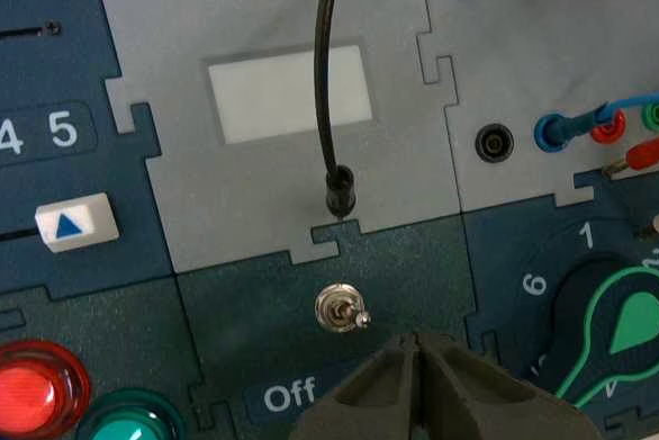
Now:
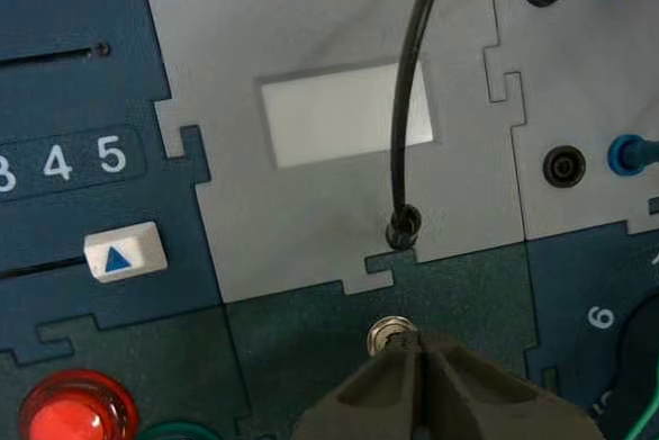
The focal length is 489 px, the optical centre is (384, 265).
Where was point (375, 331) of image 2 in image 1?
[321, 298]
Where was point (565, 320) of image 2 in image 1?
[501, 287]
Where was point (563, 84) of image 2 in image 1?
[491, 68]
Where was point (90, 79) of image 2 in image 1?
[41, 57]
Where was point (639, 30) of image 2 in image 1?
[557, 20]
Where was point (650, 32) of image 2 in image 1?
[567, 21]
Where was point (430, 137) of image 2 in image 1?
[369, 116]
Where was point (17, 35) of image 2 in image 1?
out of view
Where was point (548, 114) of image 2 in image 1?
[478, 95]
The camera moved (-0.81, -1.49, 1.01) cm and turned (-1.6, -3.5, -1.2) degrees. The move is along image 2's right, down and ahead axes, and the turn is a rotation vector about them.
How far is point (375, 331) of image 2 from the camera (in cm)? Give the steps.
In image 1: (321, 298)
Lens distortion: small
With the camera's turn undone = (321, 298) rotated by (1.6, 3.5, 1.2) degrees = (351, 283)
Parallax in y = 283 - 331 = -48 px
Pixels from centre = 283 - 265 = 18 px
Depth = (focal length * move down - pixels from centre * move ahead) / parallax = (489 * (-1.49) - 18 * 1.01) / (-48) = (-728.61 - 18.18) / (-48) = -746.79 / (-48) = 15.6 cm
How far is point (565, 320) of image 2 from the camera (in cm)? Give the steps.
In image 1: (501, 287)
Lens distortion: small
With the camera's turn undone = (501, 287) rotated by (1.6, 3.5, 1.2) degrees = (533, 276)
Parallax in y = 276 - 320 = -44 px
Pixels from centre = 276 - 265 = 11 px
Depth = (focal length * move down - pixels from centre * move ahead) / parallax = (489 * (-1.49) - 11 * 1.01) / (-44) = (-728.61 - 11.11) / (-44) = -739.72 / (-44) = 16.8 cm
